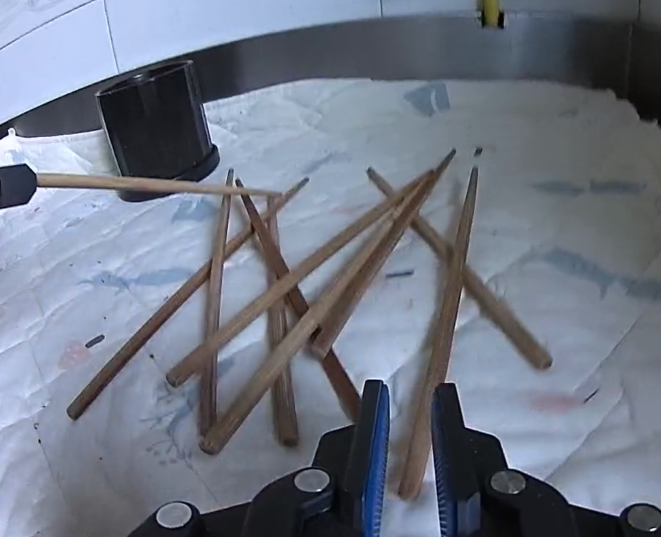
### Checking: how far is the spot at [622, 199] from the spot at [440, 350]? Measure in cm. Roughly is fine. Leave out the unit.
19

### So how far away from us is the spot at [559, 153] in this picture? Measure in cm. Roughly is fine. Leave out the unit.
32

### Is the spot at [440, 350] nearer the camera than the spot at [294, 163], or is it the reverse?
spot at [440, 350]

